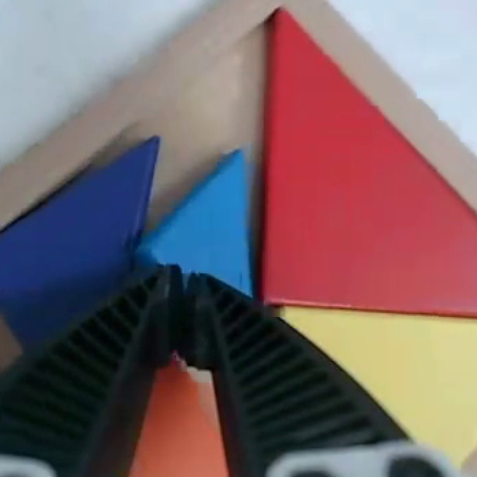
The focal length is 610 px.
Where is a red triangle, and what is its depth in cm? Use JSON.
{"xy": [362, 201], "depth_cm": 14.0}
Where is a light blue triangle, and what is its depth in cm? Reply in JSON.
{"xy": [211, 228], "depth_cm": 13.5}
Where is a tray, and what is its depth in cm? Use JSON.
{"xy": [78, 138], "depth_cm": 14.1}
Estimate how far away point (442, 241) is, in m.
0.141
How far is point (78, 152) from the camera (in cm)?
14.0
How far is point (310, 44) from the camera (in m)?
0.146
